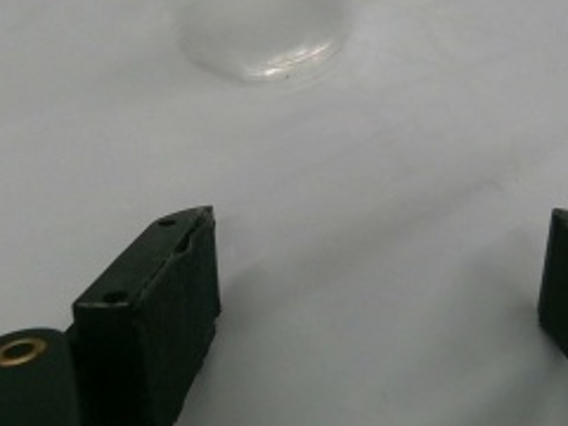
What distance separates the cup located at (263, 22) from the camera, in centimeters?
The cup located at (263, 22) sits about 15.5 centimeters away.
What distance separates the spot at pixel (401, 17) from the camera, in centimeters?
The spot at pixel (401, 17) sits about 15.2 centimeters away.
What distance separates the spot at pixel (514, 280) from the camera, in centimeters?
The spot at pixel (514, 280) sits about 10.8 centimeters away.
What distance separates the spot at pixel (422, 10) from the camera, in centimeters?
The spot at pixel (422, 10) sits about 15.4 centimeters away.
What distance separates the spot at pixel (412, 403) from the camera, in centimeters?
The spot at pixel (412, 403) sits about 9.8 centimeters away.
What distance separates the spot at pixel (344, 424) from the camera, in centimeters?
The spot at pixel (344, 424) sits about 9.7 centimeters away.
